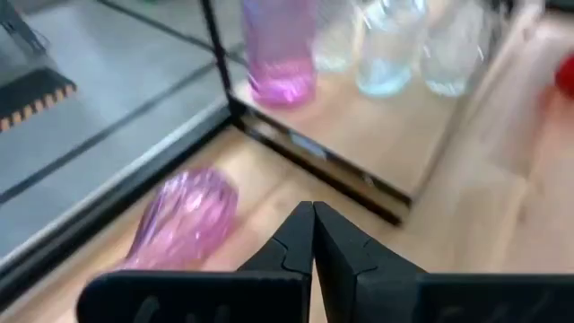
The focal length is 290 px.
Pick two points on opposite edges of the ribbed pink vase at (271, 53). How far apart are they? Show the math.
True size ~ 5.6 cm
Endpoints: (247, 53), (311, 53)
Size in pixels = 311 - 247 = 64 px
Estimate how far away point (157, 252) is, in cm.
19.7
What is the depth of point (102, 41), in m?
2.25
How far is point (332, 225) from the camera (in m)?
0.08
